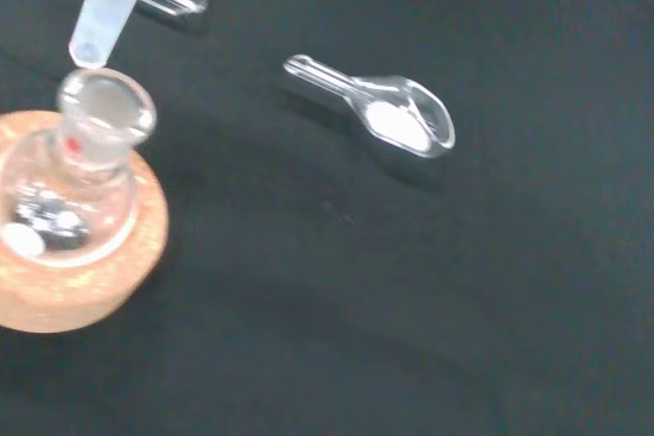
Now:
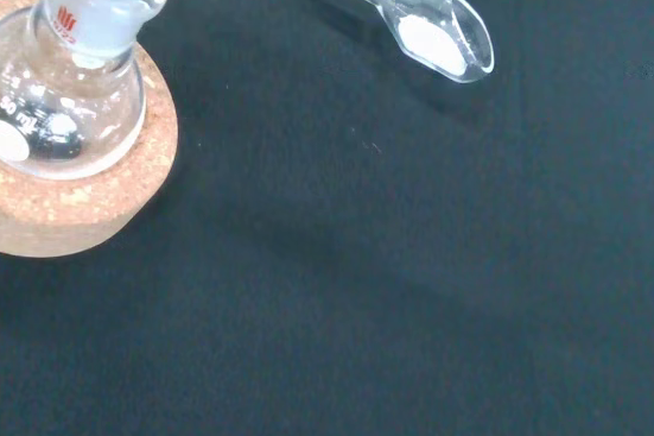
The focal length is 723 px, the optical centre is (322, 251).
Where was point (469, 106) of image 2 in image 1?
[434, 177]
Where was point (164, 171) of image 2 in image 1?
[154, 254]
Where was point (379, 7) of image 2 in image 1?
[347, 99]
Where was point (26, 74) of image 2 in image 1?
[40, 185]
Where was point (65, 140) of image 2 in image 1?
[72, 234]
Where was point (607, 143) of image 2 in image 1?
[568, 202]
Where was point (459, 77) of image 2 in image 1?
[424, 152]
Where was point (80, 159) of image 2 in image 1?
[83, 249]
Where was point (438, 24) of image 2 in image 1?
[400, 108]
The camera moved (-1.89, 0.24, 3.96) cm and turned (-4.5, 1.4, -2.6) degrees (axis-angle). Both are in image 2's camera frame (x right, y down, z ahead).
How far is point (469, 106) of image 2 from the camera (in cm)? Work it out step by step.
Same point in image 1: (434, 177)
Lens distortion: small
With the camera's turn undone = (434, 177) rotated by (4.5, -1.4, 2.6) degrees = (422, 124)
Parallax in x = 422 - 469 = -47 px
Pixels from centre = 422 - 322 = 100 px
Depth = (focal length × move right - pixels from centre × move ahead) / parallax = (723 × (-1.89) - 100 × 3.96) / (-47) = (-1366.47 - 396) / (-47) = -1762.47 / (-47) = 37.5 cm
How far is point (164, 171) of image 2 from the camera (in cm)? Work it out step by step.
Same point in image 1: (154, 254)
Lens distortion: small
With the camera's turn undone = (154, 254) rotated by (4.5, -1.4, 2.6) degrees = (136, 189)
Parallax in x = 136 - 164 = -28 px
Pixels from centre = 136 - 322 = -186 px
Depth = (focal length × move right - pixels from centre × move ahead) / parallax = (723 × (-1.89) - (-186) × 3.96) / (-28) = (-1366.47 - (-736.56)) / (-28) = -629.91 / (-28) = 22.5 cm
